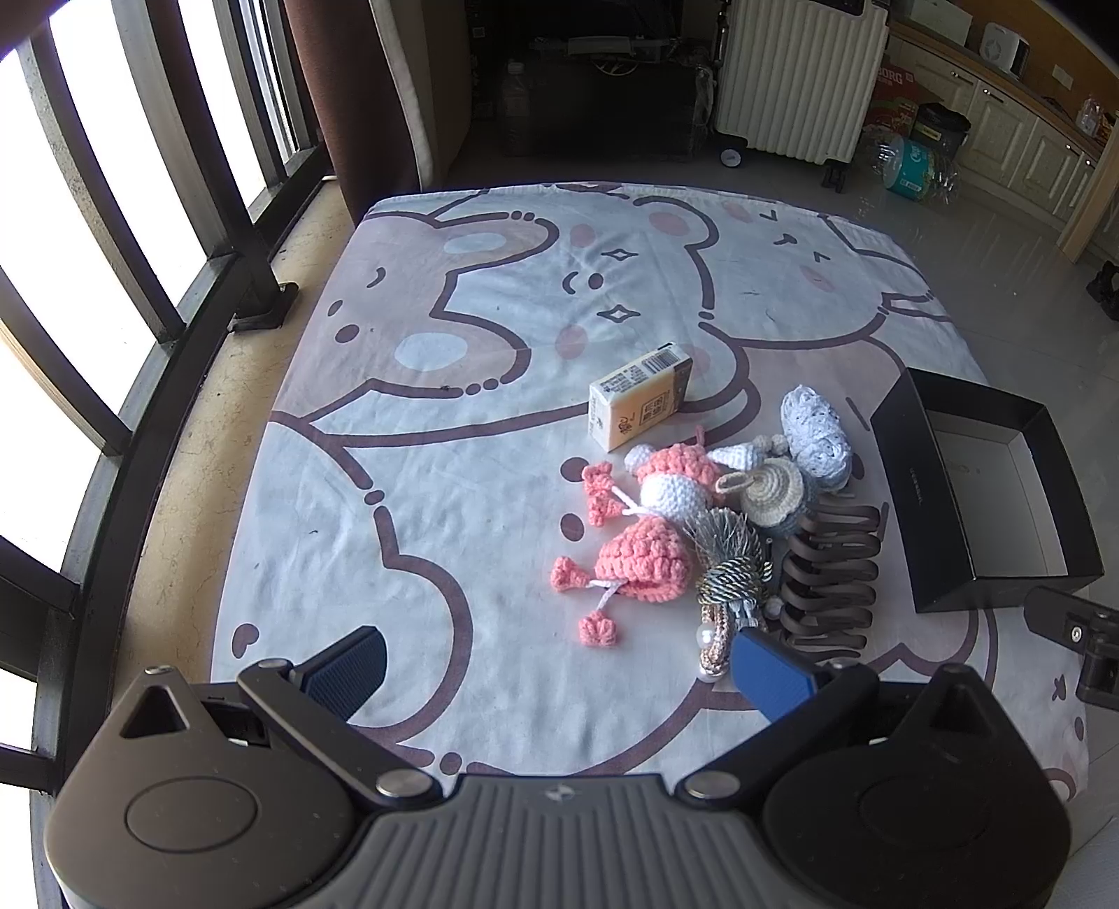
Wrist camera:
Take the grey tassel at pixel x=731, y=567 as the reference point: in the frame, is the yellow carton at pixel x=640, y=394 up or down from it? Answer: up
Keeping the grey tassel at pixel x=731, y=567 where it is, which way must the empty black box at pixel x=909, y=489 be moved to reach it, right or left? Answer: left
left or right: which way does the empty black box at pixel x=909, y=489 go to reach the yellow carton at pixel x=640, y=394? Answer: left
